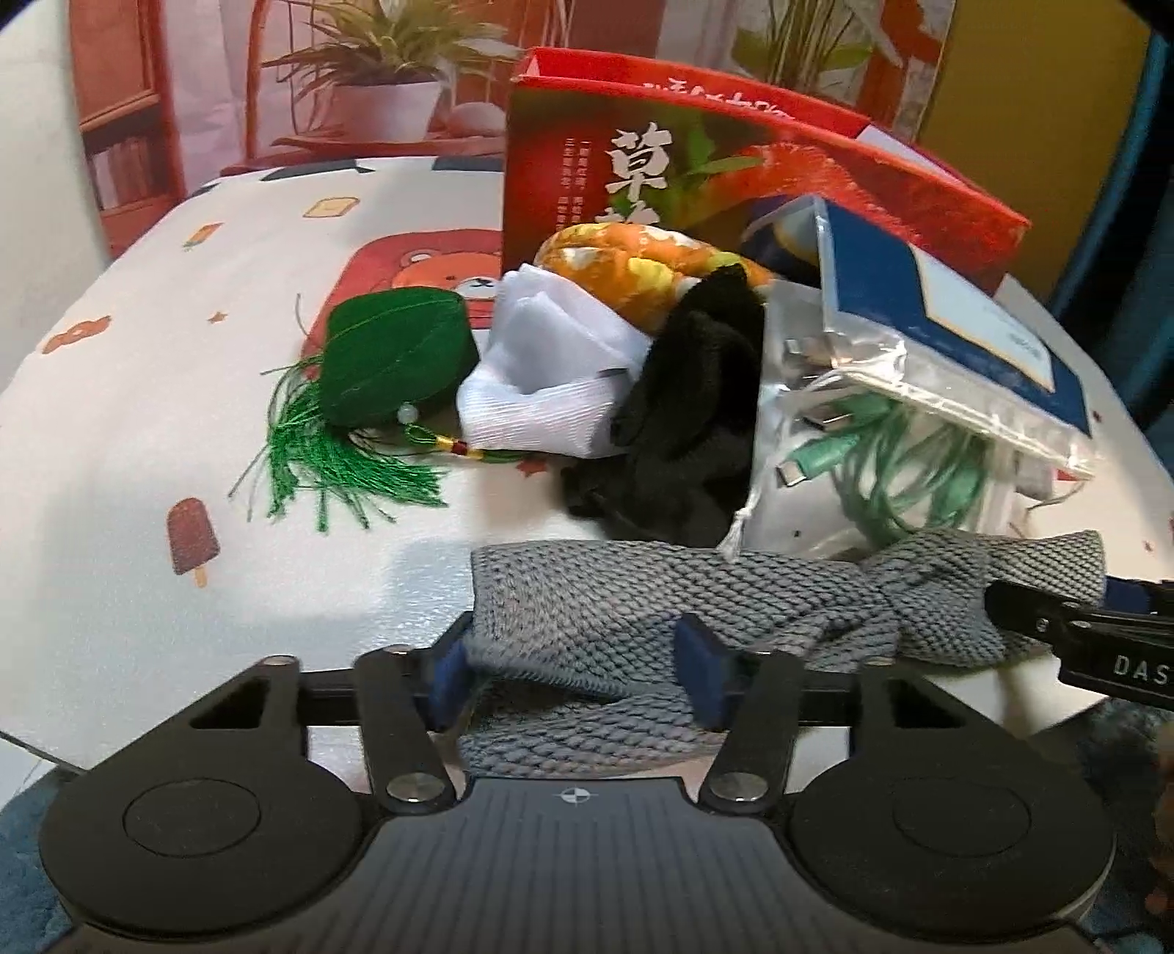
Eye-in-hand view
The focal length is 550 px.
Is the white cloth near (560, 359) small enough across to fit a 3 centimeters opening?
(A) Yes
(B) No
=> (B)
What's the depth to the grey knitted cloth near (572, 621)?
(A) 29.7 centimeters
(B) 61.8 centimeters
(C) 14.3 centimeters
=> (C)
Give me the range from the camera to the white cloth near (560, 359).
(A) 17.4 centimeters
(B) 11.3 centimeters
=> (A)
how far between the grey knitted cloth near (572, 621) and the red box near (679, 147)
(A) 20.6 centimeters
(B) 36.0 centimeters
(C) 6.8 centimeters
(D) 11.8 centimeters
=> (A)
